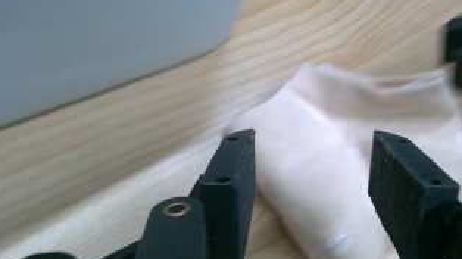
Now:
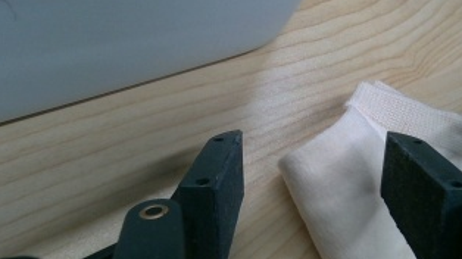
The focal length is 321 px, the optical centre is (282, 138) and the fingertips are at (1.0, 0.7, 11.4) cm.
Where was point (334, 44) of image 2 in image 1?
[279, 42]
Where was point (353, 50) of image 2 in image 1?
[297, 46]
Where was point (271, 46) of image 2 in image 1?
[219, 50]
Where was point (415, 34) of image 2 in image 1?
[355, 27]
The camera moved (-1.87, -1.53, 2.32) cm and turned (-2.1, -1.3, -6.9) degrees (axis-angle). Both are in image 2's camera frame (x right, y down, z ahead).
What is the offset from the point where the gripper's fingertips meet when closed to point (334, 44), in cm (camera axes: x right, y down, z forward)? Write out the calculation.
In image 1: (279, 42)
Lens distortion: small
Without the rotation = (279, 42) rotated by (2.1, 1.3, 6.9) degrees = (299, 30)
Parallax in x = 299 − 334 = -35 px
Pixels from centre = 299 − 282 = 17 px
Depth = (focal length × move right − pixels from centre × move ahead) / parallax = (321 × (-1.87) − 17 × 2.32) / (-35) = (-600.27 − 39.44) / (-35) = -639.71 / (-35) = 18.3 cm
Right of the camera = (x − centre x) × depth / focal length = (334 − 282) × 18.3 / 321 = 3.0 cm
Down from the camera = (y − centre y) × depth / focal length = (44 − 138) × 18.3 / 321 = -5.4 cm
Offset = (right, down, depth) − fingertips = (3.0, -5.4, 18.3) − (1.0, 0.7, 11.4) = (2.0, -6.1, 6.9) cm
If I closed now, would that point be between the fingertips? no
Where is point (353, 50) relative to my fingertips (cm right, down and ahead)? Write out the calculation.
In image 1: (297, 46)
Lens distortion: small
Without the rotation = (297, 46) rotated by (2.1, 1.3, 6.9) degrees = (316, 36)
Parallax in x = 316 − 353 = -37 px
Pixels from centre = 316 − 282 = 34 px
Depth = (focal length × move right − pixels from centre × move ahead) / parallax = (321 × (-1.87) − 34 × 2.32) / (-37) = (-600.27 − 78.88) / (-37) = -679.15 / (-37) = 18.4 cm
Right of the camera = (x − centre x) × depth / focal length = (353 − 282) × 18.4 / 321 = 4.1 cm
Down from the camera = (y − centre y) × depth / focal length = (50 − 138) × 18.4 / 321 = -5.0 cm
Offset = (right, down, depth) − fingertips = (4.1, -5.0, 18.4) − (1.0, 0.7, 11.4) = (3.1, -5.7, 7.0) cm
If I closed now, would that point be between the fingertips? no
